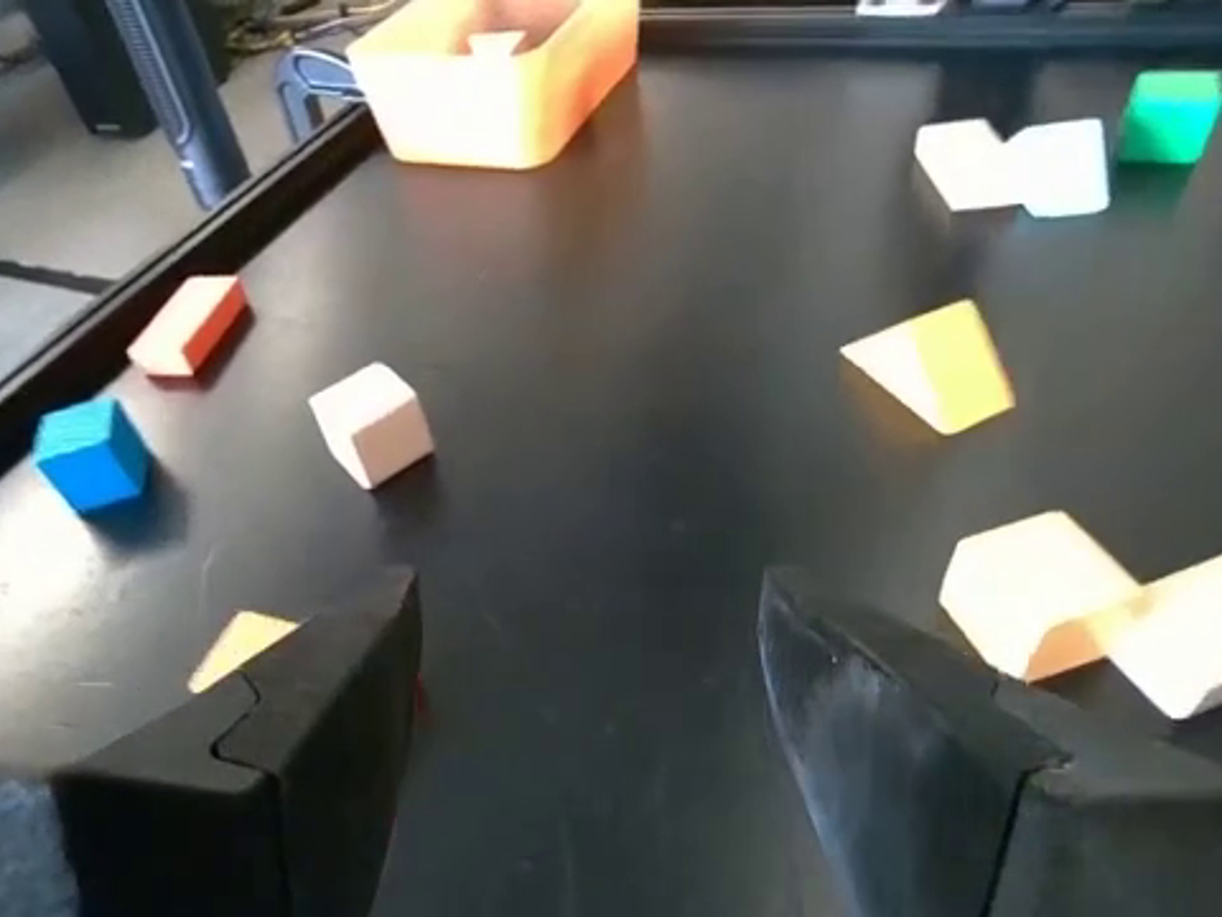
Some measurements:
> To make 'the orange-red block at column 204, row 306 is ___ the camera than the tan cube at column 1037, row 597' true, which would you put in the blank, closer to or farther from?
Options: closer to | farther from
farther from
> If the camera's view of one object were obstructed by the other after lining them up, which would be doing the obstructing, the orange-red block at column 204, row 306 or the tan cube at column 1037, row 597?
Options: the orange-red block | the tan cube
the tan cube
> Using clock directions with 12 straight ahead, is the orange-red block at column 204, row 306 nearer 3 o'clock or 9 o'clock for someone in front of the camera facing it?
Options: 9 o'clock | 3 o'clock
3 o'clock
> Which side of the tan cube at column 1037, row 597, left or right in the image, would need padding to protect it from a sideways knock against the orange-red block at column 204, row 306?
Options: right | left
left
